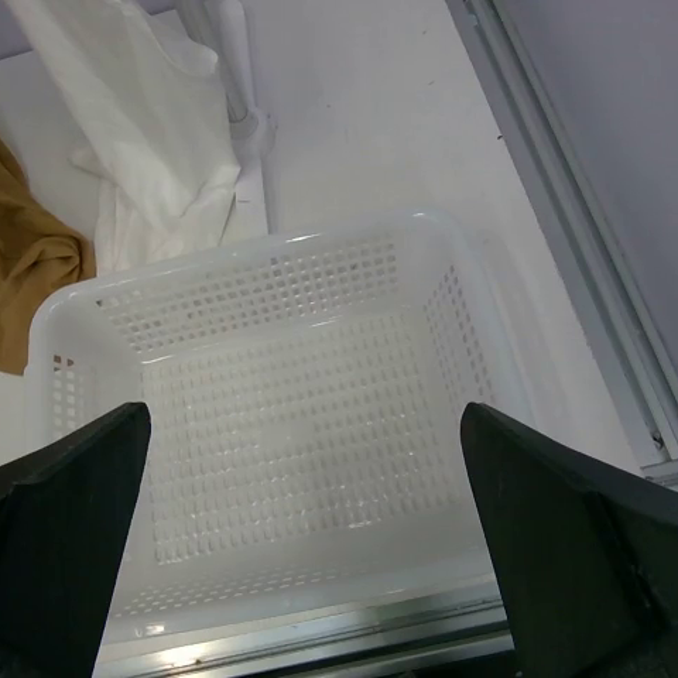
Lining my fingers up with the white garment near 141,88 takes a sideways move of 128 millimetres left.
Along the tool axis, the white basket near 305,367 sits beyond the tool tip by 225 millimetres.
Projected onto the approach axis, the distance from the fingertips to the white garment near 141,88 comes to 349 millimetres.
